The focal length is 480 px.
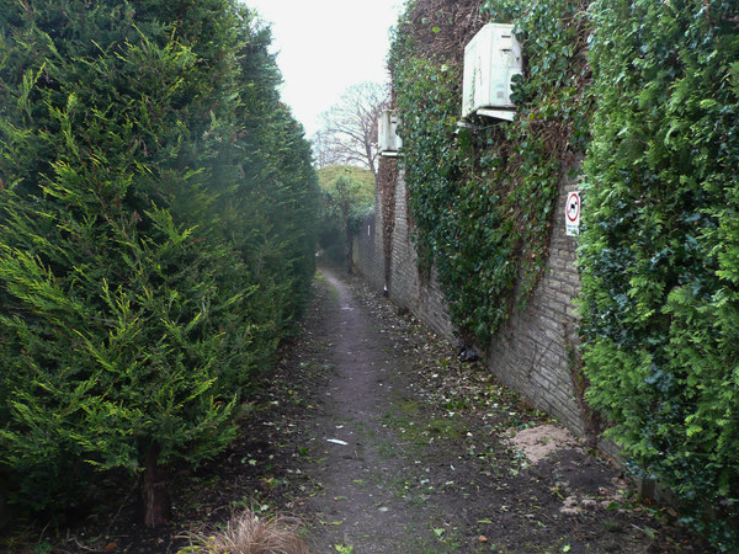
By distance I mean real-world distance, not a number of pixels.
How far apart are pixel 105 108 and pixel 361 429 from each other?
148 inches

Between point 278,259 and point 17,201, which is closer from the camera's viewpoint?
point 17,201

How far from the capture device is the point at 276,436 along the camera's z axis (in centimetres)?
486

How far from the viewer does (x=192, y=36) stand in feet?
11.4

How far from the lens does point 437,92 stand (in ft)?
26.7

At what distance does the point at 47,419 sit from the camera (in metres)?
2.67

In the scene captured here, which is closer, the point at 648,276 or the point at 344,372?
the point at 648,276

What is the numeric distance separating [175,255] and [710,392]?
3.05 meters

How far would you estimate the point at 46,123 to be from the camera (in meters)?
2.91

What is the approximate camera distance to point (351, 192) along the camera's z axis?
2749cm

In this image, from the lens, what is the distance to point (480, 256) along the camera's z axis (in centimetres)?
644

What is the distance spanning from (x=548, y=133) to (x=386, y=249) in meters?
10.4

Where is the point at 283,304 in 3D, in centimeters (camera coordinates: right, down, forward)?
(-141, 46, 793)

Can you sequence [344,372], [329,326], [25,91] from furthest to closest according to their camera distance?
[329,326] > [344,372] > [25,91]

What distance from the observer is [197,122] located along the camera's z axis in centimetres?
339

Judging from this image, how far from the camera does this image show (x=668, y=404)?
8.51 ft

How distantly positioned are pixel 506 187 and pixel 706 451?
12.9 feet

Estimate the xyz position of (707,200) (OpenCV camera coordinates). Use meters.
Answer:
(1.68, -0.38, 2.37)

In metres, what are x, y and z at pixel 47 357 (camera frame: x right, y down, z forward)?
(-1.86, 0.46, 2.78)

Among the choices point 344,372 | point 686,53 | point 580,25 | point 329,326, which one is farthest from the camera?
point 329,326

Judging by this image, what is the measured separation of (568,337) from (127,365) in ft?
12.2

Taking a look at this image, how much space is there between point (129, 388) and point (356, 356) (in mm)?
5877

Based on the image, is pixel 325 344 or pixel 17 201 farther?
pixel 325 344
